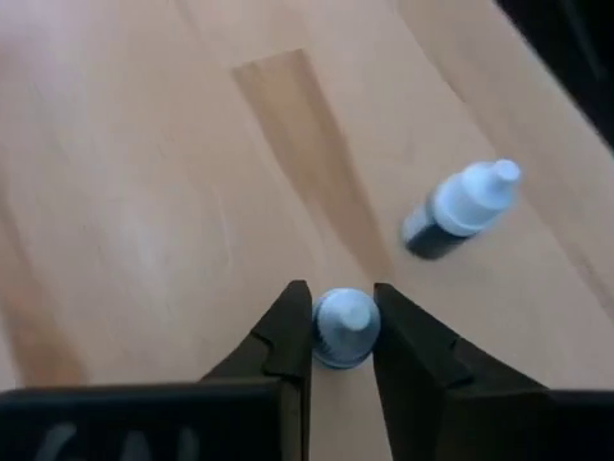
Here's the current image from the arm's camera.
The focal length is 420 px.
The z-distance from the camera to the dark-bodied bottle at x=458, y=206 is 10.5 cm.
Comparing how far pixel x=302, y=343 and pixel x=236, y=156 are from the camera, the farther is pixel x=236, y=156.
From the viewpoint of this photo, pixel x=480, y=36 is 18.2 cm away.
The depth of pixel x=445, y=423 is 6.1 cm.
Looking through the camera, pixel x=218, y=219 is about 13.5 cm away.
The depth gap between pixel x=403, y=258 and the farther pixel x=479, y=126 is 2.5 cm.
